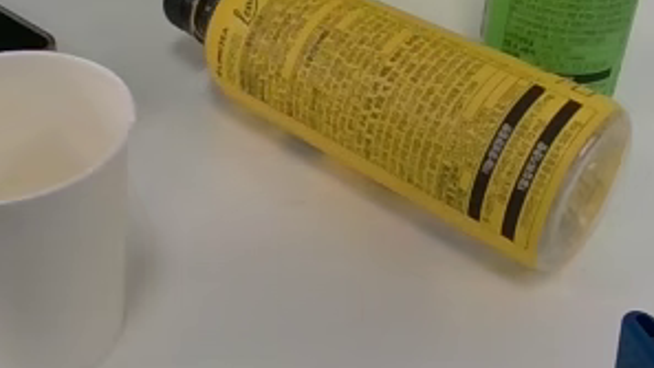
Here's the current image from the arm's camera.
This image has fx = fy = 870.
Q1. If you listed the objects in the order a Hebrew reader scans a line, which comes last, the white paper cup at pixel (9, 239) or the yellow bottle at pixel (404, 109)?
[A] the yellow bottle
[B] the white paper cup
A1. [B] the white paper cup

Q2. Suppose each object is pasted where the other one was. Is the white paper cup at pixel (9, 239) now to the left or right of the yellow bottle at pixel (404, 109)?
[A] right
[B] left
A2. [A] right

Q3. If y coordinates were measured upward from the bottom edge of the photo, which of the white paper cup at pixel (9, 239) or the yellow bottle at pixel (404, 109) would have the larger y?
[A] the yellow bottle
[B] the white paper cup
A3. [A] the yellow bottle

